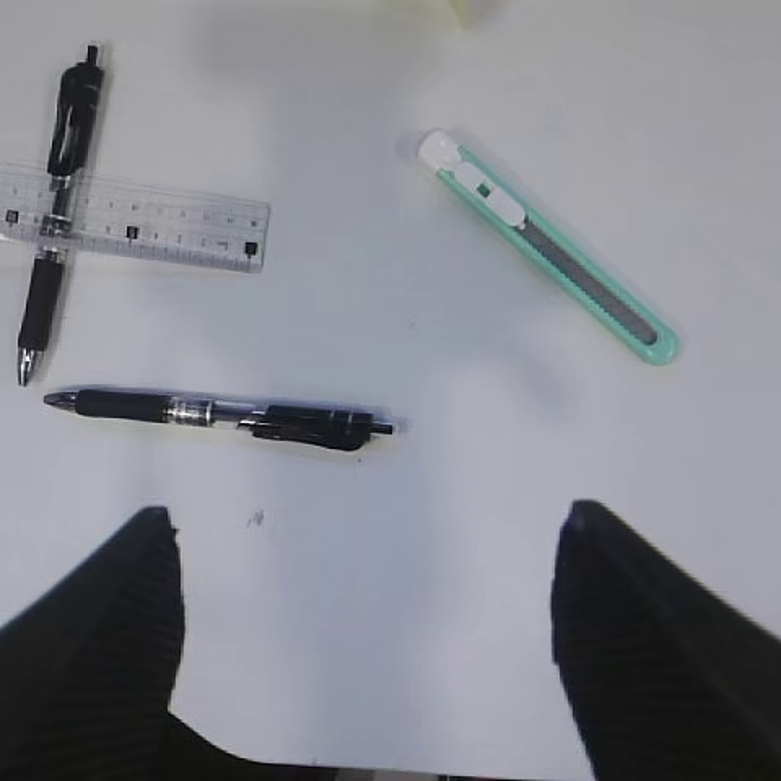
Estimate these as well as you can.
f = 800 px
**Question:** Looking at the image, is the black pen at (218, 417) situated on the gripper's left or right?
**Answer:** Horizontally, the black pen at (218, 417) is offset from the gripper to the left.

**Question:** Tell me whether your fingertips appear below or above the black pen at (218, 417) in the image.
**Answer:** The fingertips appear below the black pen at (218, 417) in the image.

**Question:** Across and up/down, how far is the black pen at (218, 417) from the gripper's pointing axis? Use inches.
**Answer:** The alignment correction needed for the black pen at (218, 417) in the gripper frame is 2.2 inches left and 3.3 inches down.

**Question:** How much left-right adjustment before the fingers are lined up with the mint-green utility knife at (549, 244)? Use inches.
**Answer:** Compared with the fingertips, the mint-green utility knife at (549, 244) sits off to the side by 3.0 inches right.

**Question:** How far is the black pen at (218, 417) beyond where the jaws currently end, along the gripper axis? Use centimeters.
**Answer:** The axial distance from the jaws to the black pen at (218, 417) is 18.9 centimeters.

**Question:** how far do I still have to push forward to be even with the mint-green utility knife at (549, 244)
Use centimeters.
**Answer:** Along the gripper's pointing direction, the mint-green utility knife at (549, 244) lies ahead of the fingertips by 20.0 centimeters.

